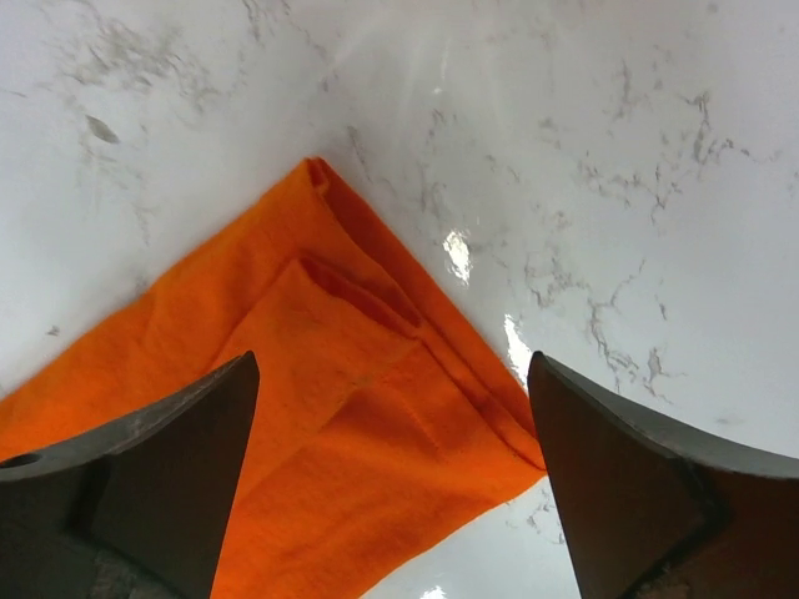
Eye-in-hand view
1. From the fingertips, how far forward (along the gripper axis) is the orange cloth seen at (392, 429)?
0.6 centimetres.
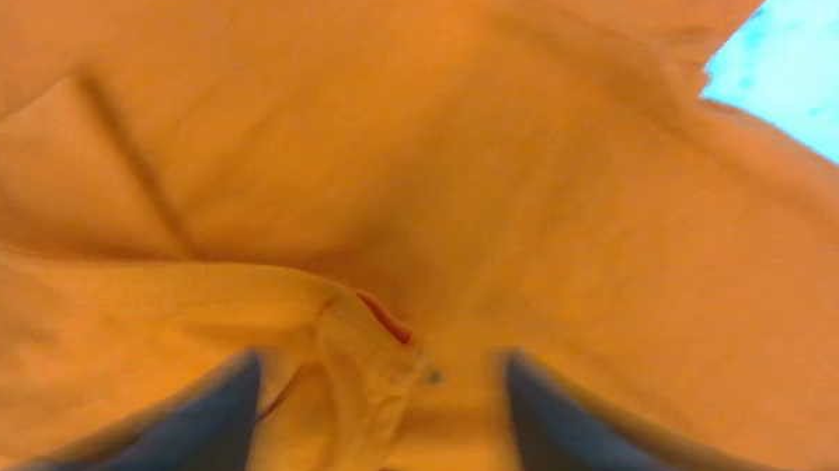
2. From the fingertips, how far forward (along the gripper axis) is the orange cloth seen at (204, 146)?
6.1 centimetres.
